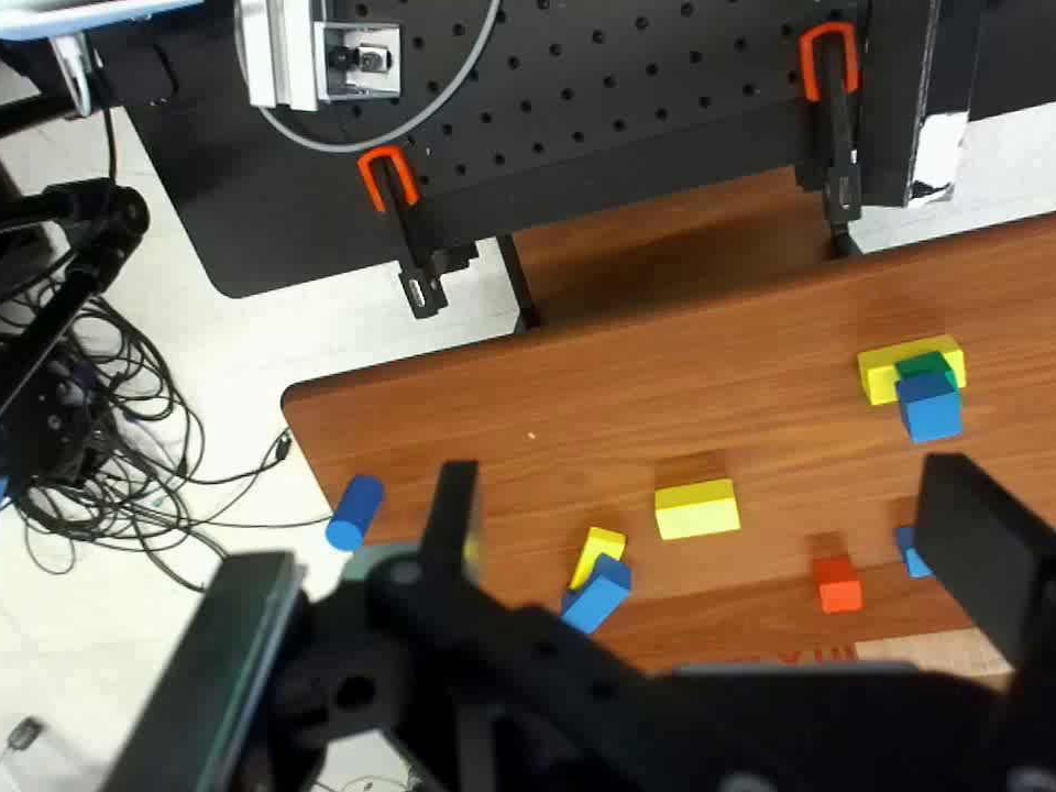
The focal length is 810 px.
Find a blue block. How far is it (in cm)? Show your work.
Pixel: (931, 403)
Edges: (924, 373), (937, 439)
Span in pixels = sqrt((937 - 924)^2 + (439 - 373)^2) = 67 px
Real span ≈ 4.3 cm
Distance = focal length * real span / span in pixels = 810 * 4.3 / 67 = 52.0 cm
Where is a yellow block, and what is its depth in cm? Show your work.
Pixel: (695, 507)
Edges: (657, 516), (735, 503)
Span in pixels = sqrt((735 - 657)^2 + (516 - 503)^2) = 79 px
Real span ≈ 6.0 cm
Distance = focal length * real span / span in pixels = 810 * 6.0 / 79 = 61.5 cm
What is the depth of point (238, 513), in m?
1.606
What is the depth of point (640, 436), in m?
0.610
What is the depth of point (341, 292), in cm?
135.5
